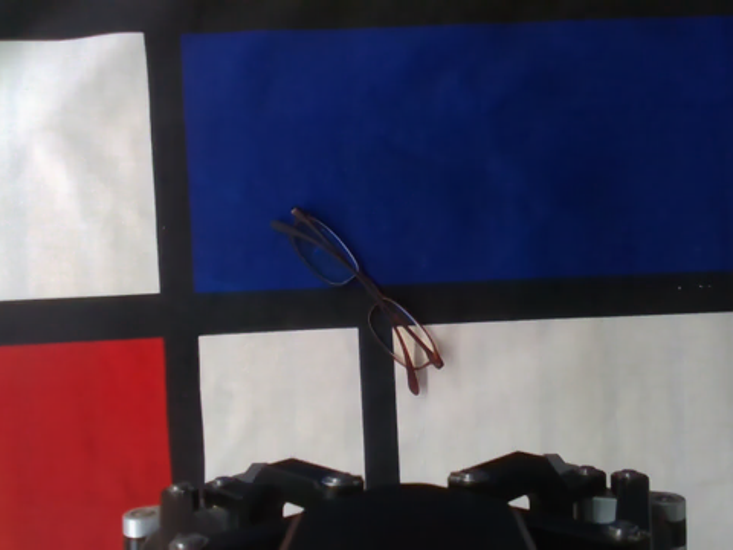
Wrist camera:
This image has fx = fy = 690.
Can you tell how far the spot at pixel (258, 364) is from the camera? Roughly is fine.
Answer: 43 cm
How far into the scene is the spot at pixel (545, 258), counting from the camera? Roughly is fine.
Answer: 42 cm
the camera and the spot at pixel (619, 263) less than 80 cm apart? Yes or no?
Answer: yes
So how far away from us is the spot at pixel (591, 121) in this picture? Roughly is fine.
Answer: 41 cm
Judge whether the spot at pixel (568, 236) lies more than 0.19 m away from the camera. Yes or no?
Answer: yes
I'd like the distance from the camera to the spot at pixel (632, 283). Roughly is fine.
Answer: 41 cm
